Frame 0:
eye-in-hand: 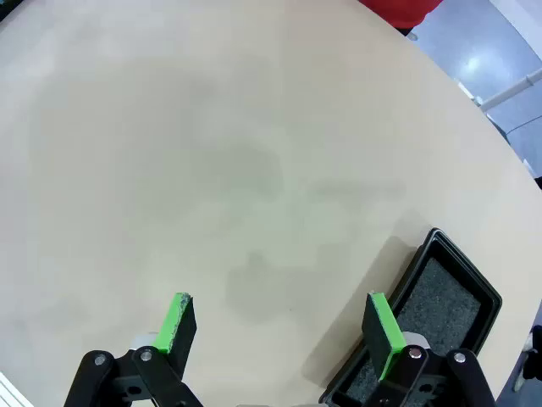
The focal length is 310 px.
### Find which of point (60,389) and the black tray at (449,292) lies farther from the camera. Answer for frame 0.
the black tray at (449,292)

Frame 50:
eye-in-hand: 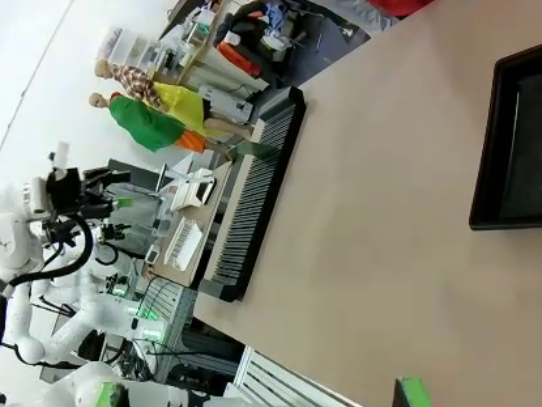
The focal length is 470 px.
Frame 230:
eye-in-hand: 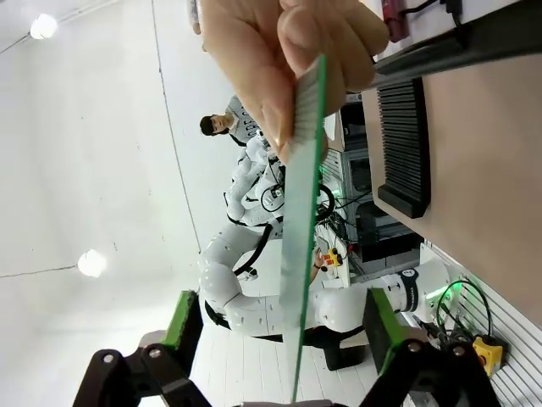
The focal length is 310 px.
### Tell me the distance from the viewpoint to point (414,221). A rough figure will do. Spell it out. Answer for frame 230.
six hundred eighty-two millimetres

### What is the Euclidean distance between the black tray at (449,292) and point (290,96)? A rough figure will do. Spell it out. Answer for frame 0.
two hundred fifty millimetres

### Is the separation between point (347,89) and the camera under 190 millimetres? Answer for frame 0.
no

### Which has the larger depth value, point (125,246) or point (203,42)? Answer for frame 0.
point (203,42)

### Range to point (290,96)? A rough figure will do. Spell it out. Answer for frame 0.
two hundred seventy-seven millimetres

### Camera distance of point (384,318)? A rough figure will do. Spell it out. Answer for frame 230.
one hundred twenty-three millimetres

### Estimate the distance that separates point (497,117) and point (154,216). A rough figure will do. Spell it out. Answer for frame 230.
five thousand four hundred fifty-one millimetres

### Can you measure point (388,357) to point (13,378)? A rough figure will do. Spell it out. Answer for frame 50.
five thousand two hundred twenty-six millimetres

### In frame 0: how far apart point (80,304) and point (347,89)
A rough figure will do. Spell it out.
three hundred twenty-four millimetres

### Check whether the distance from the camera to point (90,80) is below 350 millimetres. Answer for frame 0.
yes

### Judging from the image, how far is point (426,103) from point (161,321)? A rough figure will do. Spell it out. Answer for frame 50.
one thousand nine hundred forty-three millimetres

